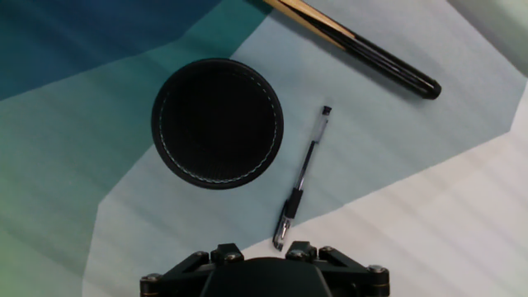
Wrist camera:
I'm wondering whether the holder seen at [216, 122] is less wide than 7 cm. no
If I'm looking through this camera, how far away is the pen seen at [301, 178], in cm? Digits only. 36.6
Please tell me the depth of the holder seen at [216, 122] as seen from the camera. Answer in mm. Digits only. 348
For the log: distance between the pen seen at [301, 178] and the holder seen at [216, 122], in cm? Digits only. 9.9
